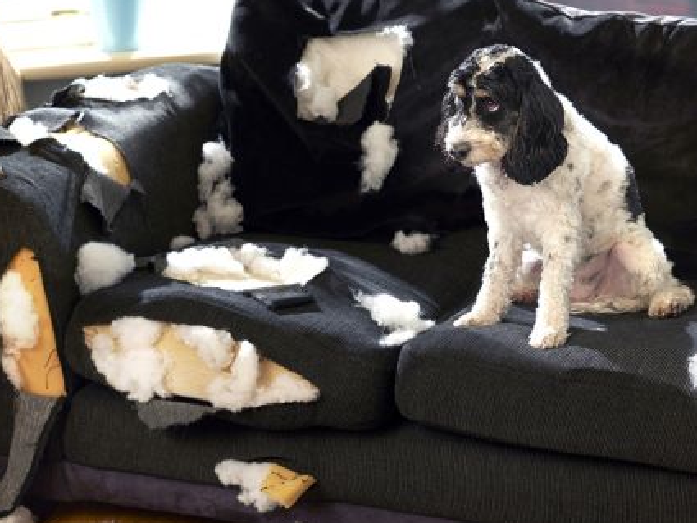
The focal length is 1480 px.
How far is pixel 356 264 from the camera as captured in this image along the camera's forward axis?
9.45 feet

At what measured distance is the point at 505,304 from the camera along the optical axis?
268 centimetres

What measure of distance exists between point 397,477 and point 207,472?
1.15 feet

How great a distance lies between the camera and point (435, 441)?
2.54 m

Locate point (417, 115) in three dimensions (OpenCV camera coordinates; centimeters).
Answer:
(14, -30, 305)

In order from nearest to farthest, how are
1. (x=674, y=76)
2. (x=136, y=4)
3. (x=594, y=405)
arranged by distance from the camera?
(x=594, y=405), (x=674, y=76), (x=136, y=4)

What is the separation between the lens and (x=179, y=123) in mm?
3091

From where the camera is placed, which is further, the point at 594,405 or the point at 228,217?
the point at 228,217

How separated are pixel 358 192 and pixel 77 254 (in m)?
0.63

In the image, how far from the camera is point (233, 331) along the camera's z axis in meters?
2.56

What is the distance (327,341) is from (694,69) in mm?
912

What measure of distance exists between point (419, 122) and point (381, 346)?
2.16 ft

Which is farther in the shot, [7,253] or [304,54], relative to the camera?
[304,54]

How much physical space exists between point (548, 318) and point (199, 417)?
63 cm

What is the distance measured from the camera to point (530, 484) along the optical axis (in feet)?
8.18

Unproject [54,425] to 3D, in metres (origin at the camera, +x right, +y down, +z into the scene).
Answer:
(-0.54, 0.30, 2.71)

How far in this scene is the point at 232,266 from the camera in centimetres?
281

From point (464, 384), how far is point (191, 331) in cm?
48

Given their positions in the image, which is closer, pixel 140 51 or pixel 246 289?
pixel 246 289

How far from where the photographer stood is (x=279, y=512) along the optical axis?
2.67 meters

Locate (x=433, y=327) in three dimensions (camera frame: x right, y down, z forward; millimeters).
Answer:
(150, 115, 2626)

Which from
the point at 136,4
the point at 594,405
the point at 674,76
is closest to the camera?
the point at 594,405

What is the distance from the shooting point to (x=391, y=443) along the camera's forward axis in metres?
2.57
